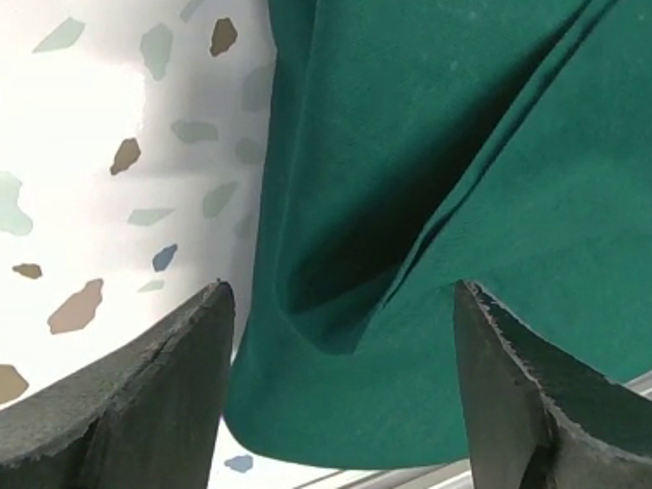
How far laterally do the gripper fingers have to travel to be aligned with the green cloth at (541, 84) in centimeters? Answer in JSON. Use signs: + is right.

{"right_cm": 5.7}

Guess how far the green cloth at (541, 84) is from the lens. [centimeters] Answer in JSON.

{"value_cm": 20.3}

